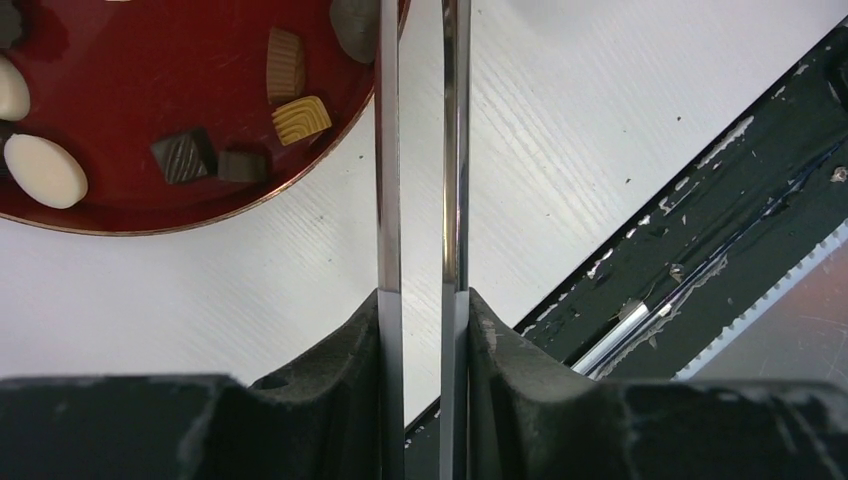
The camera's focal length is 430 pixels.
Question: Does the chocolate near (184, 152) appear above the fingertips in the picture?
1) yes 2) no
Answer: 1) yes

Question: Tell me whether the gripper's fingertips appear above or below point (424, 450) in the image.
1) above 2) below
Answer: 1) above

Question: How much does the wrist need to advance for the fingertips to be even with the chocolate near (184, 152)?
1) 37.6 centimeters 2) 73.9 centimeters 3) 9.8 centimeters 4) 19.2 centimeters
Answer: 3) 9.8 centimeters

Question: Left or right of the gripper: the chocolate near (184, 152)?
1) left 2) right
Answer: 1) left

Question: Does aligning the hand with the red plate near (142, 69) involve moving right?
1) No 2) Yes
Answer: 1) No

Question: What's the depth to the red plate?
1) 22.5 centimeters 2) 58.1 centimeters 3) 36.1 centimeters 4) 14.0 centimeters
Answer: 1) 22.5 centimeters

